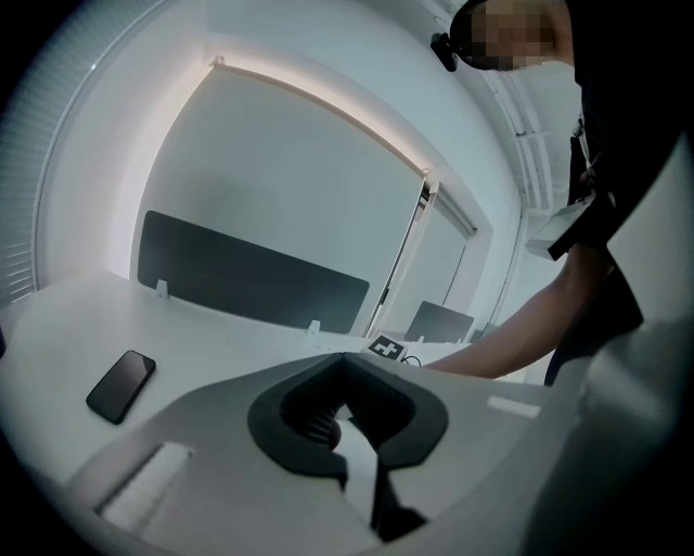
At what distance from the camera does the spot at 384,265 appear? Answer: 902 millimeters
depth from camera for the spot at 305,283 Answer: 531 millimeters
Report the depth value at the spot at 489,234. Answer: 1189 millimeters
